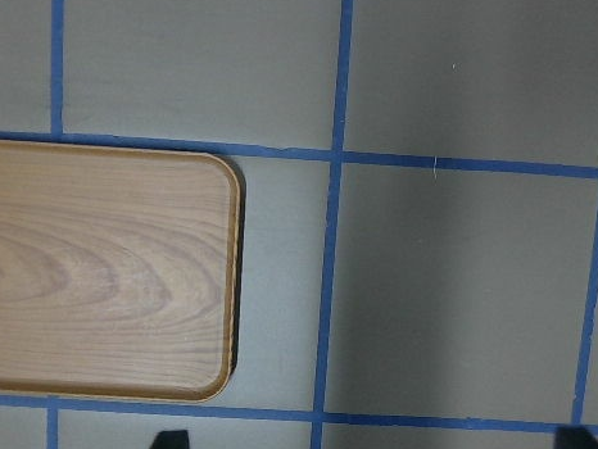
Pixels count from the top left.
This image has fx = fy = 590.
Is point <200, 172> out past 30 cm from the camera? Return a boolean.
True
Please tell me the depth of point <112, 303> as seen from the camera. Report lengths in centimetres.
53 cm.
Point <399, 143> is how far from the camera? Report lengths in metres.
0.52 m.
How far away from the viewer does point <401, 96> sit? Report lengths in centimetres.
51 cm.
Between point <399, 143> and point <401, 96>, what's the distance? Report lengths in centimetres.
4 cm.
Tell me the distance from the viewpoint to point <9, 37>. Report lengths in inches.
20 in.
